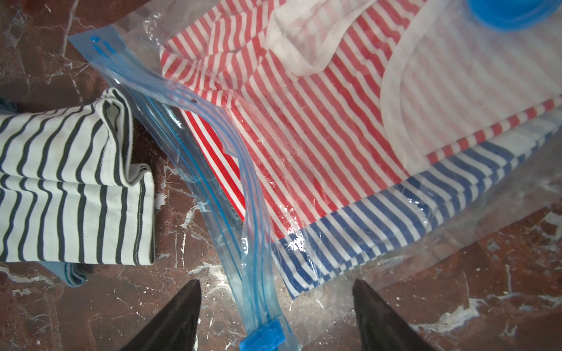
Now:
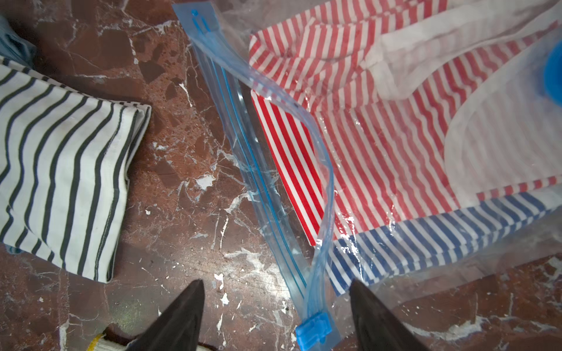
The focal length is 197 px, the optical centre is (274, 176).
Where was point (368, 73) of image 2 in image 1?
[272, 53]
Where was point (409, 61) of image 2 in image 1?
[313, 29]
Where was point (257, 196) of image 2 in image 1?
[207, 205]
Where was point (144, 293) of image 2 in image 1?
[123, 323]
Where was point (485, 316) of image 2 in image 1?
[480, 297]
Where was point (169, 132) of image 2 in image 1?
hidden
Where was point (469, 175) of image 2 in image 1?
[413, 137]
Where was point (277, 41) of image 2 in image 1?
[190, 45]
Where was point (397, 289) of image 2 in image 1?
[370, 281]
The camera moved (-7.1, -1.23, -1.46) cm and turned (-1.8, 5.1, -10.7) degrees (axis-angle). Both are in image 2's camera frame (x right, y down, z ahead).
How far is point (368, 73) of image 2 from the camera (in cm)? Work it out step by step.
In image 1: (272, 53)
Lens distortion: small, but non-square pixels can throw off triangulation
Depth ≈ 15.3 cm
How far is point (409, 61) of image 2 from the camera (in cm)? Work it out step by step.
In image 1: (313, 29)
Lens distortion: small, but non-square pixels can throw off triangulation
Depth ≈ 15.1 cm
